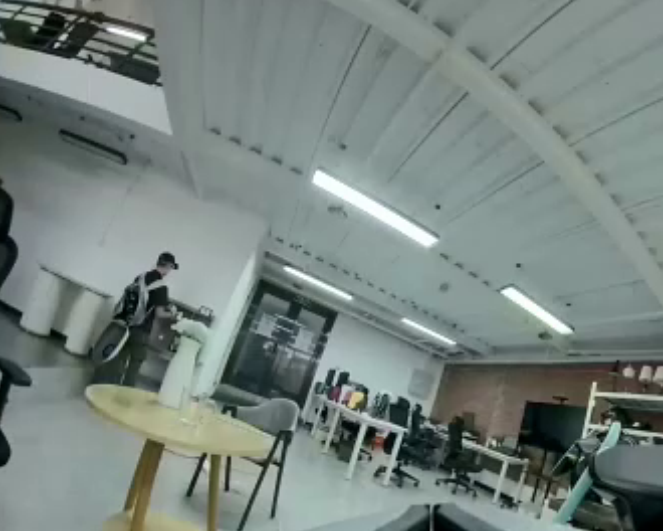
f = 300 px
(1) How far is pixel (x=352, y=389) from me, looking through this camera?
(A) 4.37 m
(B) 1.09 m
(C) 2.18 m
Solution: A
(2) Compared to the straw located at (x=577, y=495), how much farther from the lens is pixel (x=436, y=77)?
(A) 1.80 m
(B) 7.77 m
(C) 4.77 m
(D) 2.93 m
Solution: A
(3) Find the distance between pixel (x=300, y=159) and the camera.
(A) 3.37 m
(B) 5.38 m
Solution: A
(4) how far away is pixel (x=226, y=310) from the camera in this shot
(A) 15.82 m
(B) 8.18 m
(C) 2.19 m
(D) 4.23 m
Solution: D
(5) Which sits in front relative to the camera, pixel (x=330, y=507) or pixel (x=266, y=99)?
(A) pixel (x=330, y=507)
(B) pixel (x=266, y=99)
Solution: A
